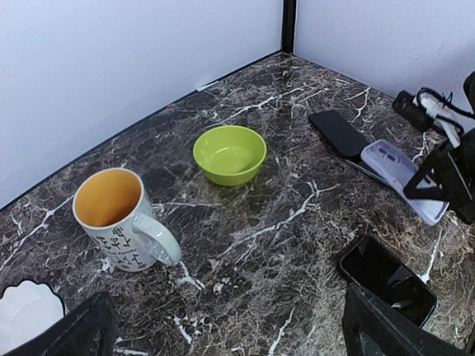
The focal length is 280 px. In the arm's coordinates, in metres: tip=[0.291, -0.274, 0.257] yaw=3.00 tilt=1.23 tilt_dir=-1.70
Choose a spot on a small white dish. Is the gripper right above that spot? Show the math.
Small white dish: at (20, 315)
Spot straight below the gripper: below the image
Offset right in the image: about -0.301 m
Offset up in the image: about 0.027 m
Image right, in the arm's axes = (cos(yaw), sin(yaw)) = (cos(3.00), sin(3.00)) = (-0.990, 0.141)
Image up, in the arm's axes = (-sin(yaw), cos(yaw)) = (-0.141, -0.990)
Move = offset right * image right + offset up * image up = -0.301 * (-0.990, 0.141) + 0.027 * (-0.141, -0.990) = (0.294, -0.069) m
New position = tip + move = (0.291, -0.274) + (0.294, -0.069) = (0.585, -0.343) m
Distance to move = sqrt(0.294^2 + (-0.069)^2) = 0.302 m
Lined up (within 0.02 m)? 0.302 >= 0.02, so no
